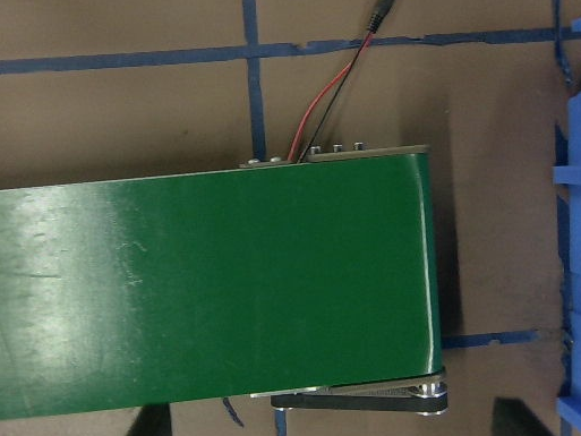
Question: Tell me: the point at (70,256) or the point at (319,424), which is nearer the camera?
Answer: The point at (70,256).

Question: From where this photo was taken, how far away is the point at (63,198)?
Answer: 335 millimetres.

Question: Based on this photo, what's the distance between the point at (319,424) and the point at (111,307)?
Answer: 198 millimetres.

